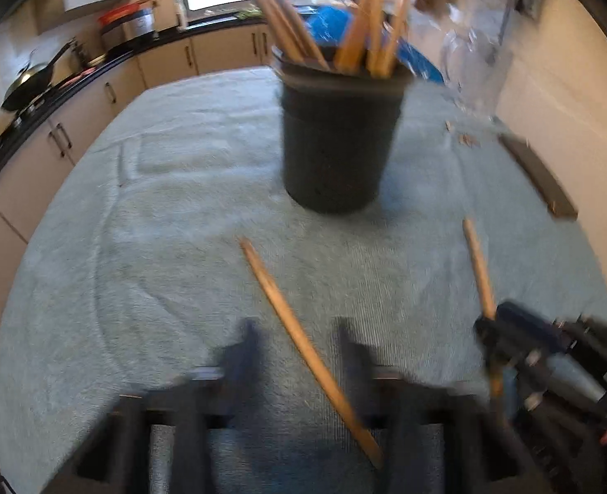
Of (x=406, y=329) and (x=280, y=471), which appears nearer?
(x=280, y=471)

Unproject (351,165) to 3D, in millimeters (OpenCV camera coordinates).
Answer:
(28, -48, 141)

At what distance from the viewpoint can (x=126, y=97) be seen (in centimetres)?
93.6

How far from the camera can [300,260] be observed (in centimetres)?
15.5

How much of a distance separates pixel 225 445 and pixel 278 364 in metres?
0.053

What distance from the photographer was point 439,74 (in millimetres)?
510

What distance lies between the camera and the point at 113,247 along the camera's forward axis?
6.20 inches

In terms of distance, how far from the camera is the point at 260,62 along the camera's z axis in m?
1.091

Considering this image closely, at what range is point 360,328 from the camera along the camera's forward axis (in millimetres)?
130

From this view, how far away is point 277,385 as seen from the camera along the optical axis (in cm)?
11.3

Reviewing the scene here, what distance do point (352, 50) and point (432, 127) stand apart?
0.187 m

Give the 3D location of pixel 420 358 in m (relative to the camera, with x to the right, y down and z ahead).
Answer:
(0.065, 0.060, 0.120)

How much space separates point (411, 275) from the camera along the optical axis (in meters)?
0.150

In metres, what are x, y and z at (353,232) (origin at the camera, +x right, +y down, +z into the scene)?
(0.033, -0.010, 0.168)

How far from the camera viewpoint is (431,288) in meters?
0.144

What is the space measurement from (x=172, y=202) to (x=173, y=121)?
166 millimetres

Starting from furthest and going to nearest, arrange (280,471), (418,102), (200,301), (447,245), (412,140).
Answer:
1. (418,102)
2. (412,140)
3. (447,245)
4. (200,301)
5. (280,471)

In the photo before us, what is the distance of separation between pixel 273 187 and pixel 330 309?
0.103m

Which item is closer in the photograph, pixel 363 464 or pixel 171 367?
pixel 363 464

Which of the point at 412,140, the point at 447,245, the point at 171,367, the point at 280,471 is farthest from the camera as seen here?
the point at 412,140

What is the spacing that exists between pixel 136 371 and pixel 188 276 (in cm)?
6.9

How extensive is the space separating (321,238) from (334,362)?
0.078 meters
